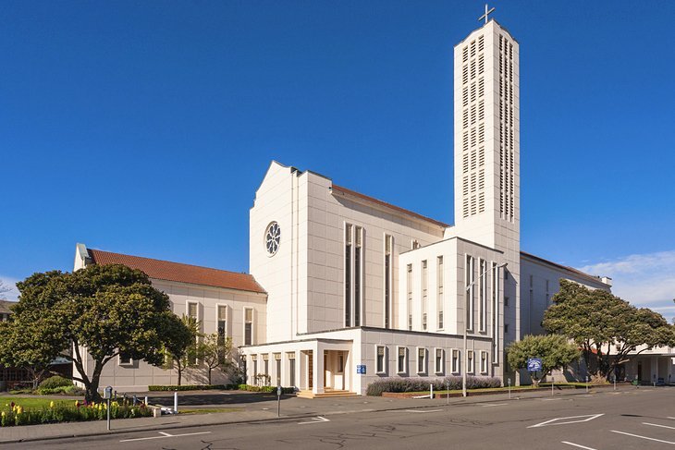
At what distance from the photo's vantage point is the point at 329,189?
171 ft

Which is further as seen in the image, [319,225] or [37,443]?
[319,225]

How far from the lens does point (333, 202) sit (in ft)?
172

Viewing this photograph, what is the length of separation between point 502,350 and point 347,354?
1968 cm

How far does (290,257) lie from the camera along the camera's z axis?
51.6 metres

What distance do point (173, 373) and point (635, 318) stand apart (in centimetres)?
4964

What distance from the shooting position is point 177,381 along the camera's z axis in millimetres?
47938

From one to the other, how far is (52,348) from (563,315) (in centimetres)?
5473

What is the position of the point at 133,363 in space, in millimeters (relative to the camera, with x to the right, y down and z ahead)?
(-15961, 10858, 45438)

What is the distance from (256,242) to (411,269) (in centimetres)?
1565

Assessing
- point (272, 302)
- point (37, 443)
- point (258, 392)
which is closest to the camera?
point (37, 443)

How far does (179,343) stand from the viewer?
31766mm

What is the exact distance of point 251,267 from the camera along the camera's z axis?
5850 centimetres

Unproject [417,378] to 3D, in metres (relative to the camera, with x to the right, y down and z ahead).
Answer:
(6.27, 12.02, 45.47)

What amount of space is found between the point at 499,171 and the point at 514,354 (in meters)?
18.1

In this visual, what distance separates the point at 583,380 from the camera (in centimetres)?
7538

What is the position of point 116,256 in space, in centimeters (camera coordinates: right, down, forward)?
(-1898, 269, 4975)

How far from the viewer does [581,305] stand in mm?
64438

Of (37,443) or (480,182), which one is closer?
(37,443)

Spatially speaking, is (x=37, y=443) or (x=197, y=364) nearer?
(x=37, y=443)

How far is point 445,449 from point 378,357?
2698 cm

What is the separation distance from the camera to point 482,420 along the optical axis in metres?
24.3

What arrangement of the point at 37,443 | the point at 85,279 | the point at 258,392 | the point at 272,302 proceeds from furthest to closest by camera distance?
the point at 272,302, the point at 258,392, the point at 85,279, the point at 37,443
